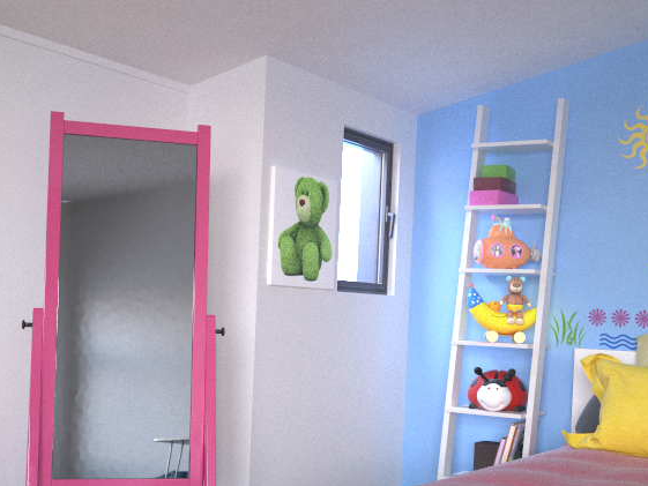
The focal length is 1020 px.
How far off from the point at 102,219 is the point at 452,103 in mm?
2111

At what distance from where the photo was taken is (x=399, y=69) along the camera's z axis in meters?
4.17

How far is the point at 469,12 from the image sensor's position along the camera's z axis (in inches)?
146

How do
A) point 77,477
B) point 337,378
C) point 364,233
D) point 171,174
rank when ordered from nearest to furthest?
point 77,477, point 171,174, point 337,378, point 364,233

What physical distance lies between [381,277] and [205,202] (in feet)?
5.18

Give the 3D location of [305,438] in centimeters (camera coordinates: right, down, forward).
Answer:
(-7, 77, 402)

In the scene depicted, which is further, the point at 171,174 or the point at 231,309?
the point at 231,309

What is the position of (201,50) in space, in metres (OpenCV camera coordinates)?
(-0.43, -0.68, 3.66)

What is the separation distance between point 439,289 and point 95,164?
2028mm

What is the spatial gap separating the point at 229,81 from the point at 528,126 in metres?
1.40

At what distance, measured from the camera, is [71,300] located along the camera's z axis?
3.05 meters

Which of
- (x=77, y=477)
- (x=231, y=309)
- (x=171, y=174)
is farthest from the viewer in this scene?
(x=231, y=309)

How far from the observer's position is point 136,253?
3128 mm

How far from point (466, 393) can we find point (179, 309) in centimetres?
186

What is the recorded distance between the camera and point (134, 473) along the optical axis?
3.03 metres

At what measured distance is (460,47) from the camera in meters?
4.04

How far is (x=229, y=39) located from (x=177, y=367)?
1198 mm

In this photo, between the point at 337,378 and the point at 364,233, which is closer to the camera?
the point at 337,378

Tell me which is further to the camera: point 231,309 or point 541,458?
point 231,309

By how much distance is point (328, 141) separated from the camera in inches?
164

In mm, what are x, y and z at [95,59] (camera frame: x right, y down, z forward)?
(-784, -626, 3554)

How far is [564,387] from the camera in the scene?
171 inches

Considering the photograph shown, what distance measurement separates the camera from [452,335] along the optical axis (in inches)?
182
